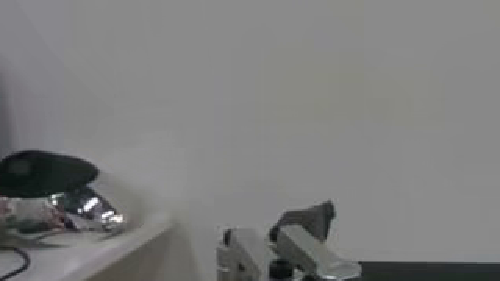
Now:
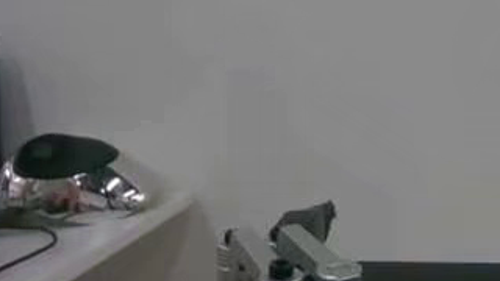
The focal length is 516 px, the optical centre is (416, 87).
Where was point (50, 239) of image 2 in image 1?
[23, 261]
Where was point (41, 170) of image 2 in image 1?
[17, 189]
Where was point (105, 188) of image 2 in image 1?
[82, 208]
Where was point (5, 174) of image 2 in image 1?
out of view
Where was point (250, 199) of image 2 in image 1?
[232, 223]
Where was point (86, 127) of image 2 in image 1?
[67, 144]
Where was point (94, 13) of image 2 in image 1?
[82, 29]
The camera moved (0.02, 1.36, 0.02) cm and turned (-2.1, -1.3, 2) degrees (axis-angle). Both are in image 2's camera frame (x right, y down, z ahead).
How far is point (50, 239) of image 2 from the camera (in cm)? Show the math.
In image 1: (23, 261)
Lens distortion: too large to triangulate
Depth by eye ≈ 56.4 cm
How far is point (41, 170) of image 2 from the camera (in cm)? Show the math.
In image 1: (17, 189)
Lens distortion: too large to triangulate
Depth by eye ≈ 62.9 cm
